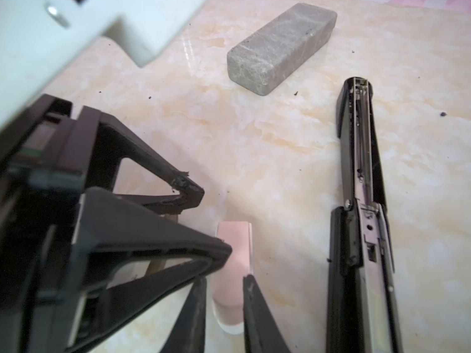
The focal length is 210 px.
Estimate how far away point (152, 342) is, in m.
0.142
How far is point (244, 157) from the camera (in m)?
0.215
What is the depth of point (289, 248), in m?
0.164
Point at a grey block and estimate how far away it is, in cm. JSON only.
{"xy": [267, 56], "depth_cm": 24.5}
